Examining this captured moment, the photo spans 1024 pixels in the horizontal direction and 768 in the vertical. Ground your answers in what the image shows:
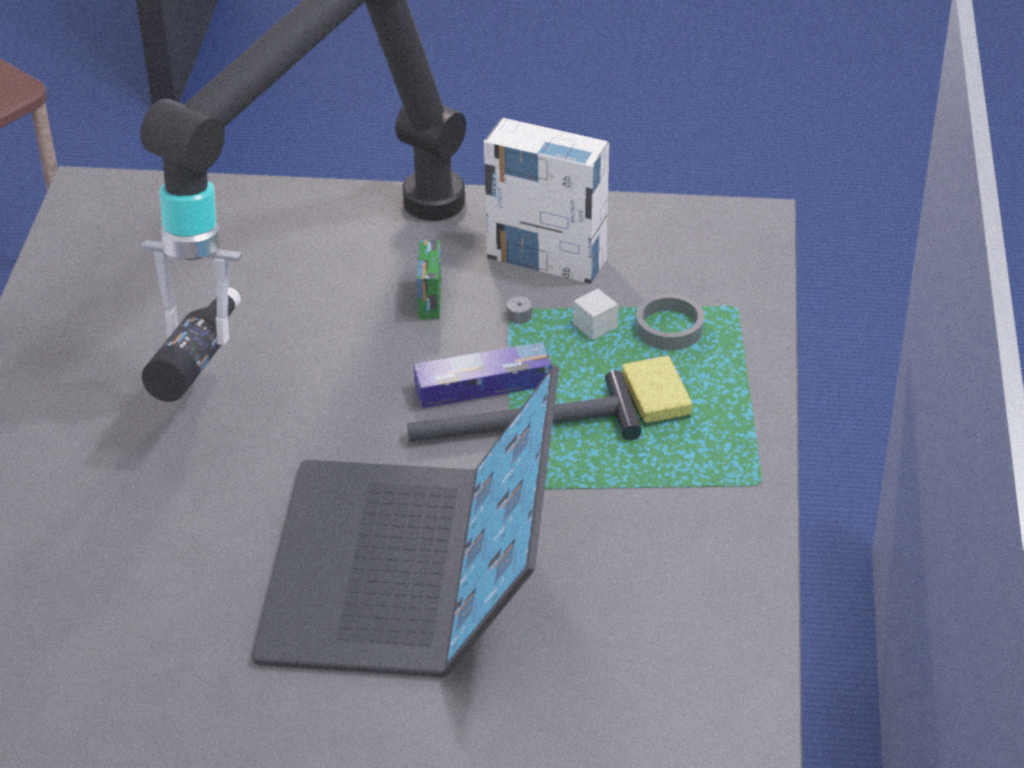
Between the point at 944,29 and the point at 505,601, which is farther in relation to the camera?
the point at 944,29

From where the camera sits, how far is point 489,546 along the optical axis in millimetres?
2439

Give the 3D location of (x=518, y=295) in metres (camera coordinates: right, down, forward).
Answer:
(0.009, -0.124, 2.927)

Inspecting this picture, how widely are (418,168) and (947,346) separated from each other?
81.4 cm

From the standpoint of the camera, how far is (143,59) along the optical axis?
476.6cm

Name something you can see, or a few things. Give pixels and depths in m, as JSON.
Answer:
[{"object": "block", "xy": [595, 314], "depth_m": 2.824}]

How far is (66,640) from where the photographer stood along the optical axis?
2455 mm

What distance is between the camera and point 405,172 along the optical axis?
4.422m

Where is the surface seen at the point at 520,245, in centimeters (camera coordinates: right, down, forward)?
(1.2, -19.6, 295.0)

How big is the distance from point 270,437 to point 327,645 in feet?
1.256

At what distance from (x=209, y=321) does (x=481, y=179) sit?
176.5cm

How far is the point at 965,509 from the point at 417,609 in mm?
657

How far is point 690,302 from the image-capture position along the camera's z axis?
2.870m

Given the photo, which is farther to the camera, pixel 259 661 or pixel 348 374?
pixel 348 374

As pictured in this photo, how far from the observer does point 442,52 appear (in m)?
4.772

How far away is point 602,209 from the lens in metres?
2.903

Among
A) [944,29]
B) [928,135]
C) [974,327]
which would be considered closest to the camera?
[974,327]

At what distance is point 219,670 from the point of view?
2.417m
